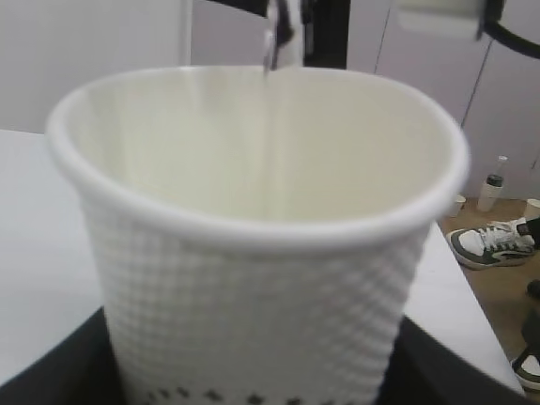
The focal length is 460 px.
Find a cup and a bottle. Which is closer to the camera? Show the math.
Cup: pixel (254, 287), depth ≈ 5.9 cm
Bottle: pixel (493, 186), depth ≈ 177.7 cm
Comparison: 5.9 < 177.7
Closer: cup
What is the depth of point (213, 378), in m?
0.071
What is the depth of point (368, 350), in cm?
7.4
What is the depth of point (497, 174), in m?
1.766
